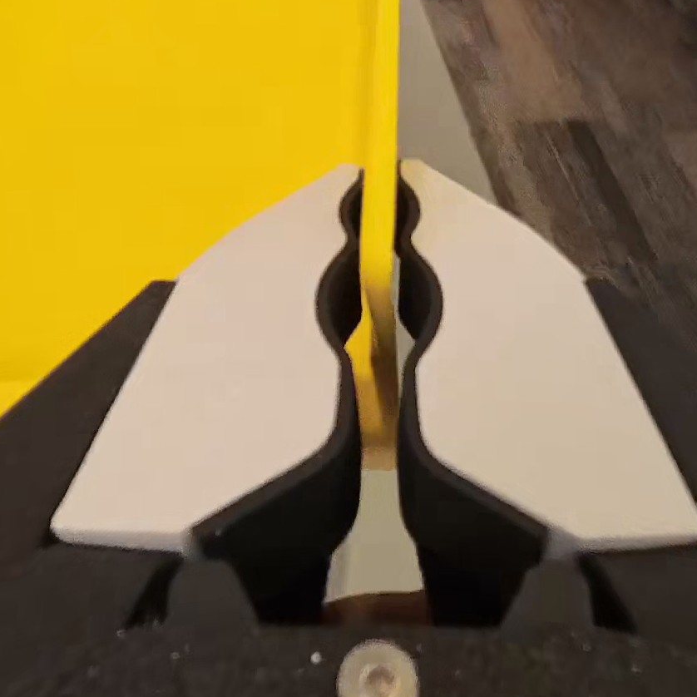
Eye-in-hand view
Relative to the camera, is the surface at (357,689) nearer than the surface at (440,422)?
Yes.
I need to know if the surface at (615,559) is closer than 10 cm to the camera.
Yes.
I want to know how far the surface at (683,309) is from the camera. In cm, please. Use a full sentence.
The estimated depth of the surface at (683,309) from the camera is 125.5 cm.
How far back from the lens is the surface at (531,402)? In cm, please. Use a full sentence.
From where the picture was taken, the surface at (531,402) is about 7.8 cm away.
Give me the range from the camera to the surface at (129,437). In cm, please. Use a full sentence.
The estimated depth of the surface at (129,437) from the camera is 7.7 cm.
Camera distance of the surface at (121,379)? In cm, please. Use a full sentence.
The camera is separated from the surface at (121,379) by 8.3 cm.
